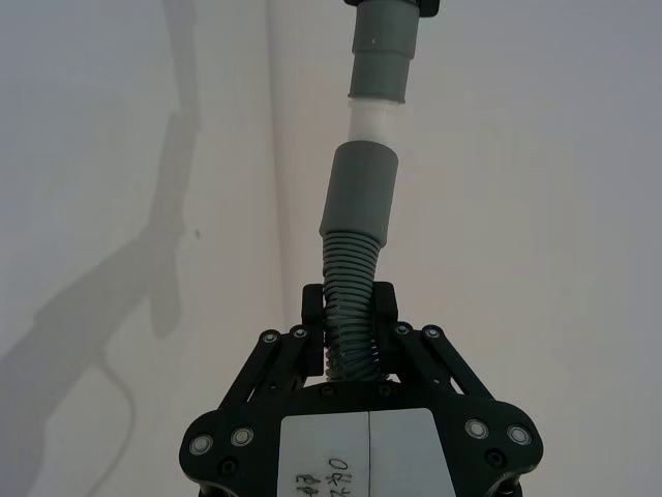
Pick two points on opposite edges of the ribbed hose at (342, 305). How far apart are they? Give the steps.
Physical span ~ 1.7 cm
Opposite edges: (326, 306), (371, 305)
Apparent span = sqrt((371 - 326)**2 + (306 - 305)**2) = 45 px
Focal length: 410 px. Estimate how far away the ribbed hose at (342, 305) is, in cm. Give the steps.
Distance from the camera = focal length * physical span / apparent span = 410 * 1.7 / 45 = 15.5 cm
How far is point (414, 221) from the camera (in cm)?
44.2
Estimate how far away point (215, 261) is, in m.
0.275
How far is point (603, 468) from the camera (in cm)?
41.2
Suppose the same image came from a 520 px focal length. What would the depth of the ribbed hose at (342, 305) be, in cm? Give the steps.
Distance from the camera = focal length * physical span / apparent span = 520 * 1.7 / 45 = 19.6 cm
